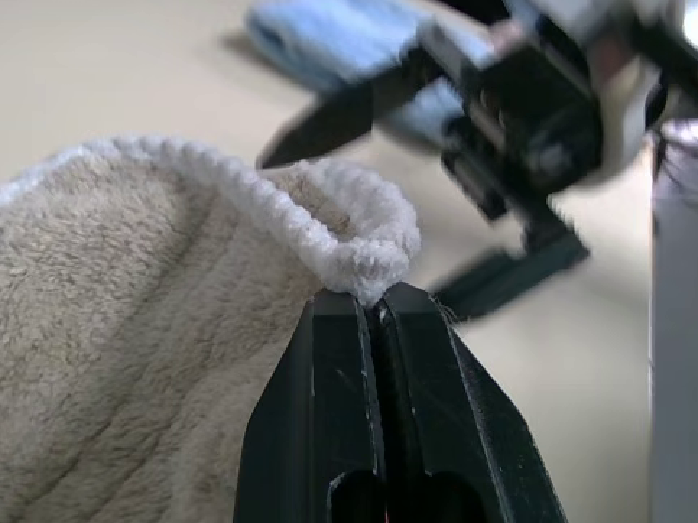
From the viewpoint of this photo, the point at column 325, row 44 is 0.370 m away.
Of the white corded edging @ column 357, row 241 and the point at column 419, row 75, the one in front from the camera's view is the white corded edging @ column 357, row 241.
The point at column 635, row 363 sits 0.267 m from the camera.
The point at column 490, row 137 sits 0.204 m from the camera.
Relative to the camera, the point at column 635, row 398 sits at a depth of 0.251 m.
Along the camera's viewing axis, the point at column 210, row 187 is 0.118 m out.
